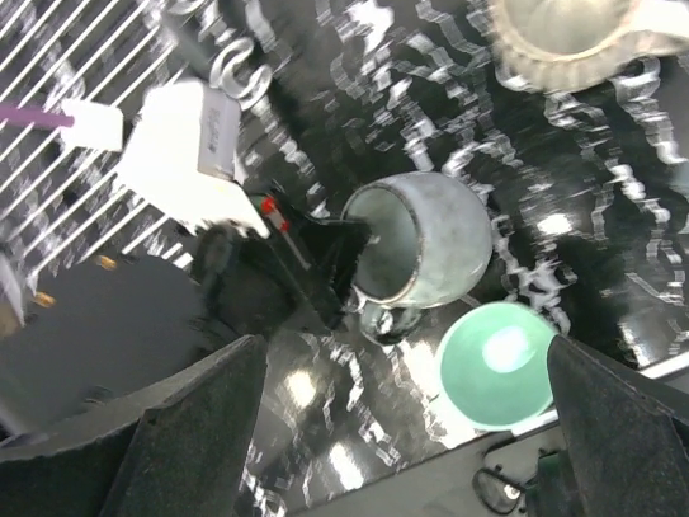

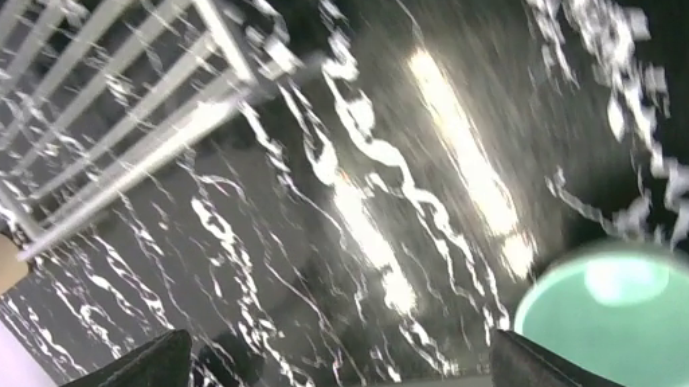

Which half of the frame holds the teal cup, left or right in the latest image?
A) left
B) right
B

